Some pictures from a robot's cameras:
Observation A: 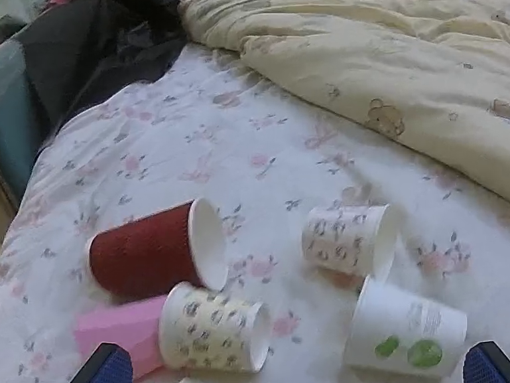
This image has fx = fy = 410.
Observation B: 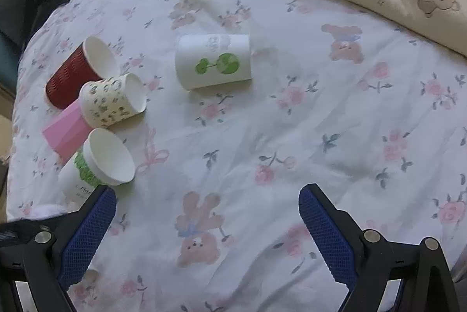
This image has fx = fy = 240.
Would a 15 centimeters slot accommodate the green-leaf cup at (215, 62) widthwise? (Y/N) Y
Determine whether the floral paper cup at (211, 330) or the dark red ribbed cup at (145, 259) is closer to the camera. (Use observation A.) floral paper cup
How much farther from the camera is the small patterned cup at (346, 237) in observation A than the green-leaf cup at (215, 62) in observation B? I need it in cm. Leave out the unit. 8.8
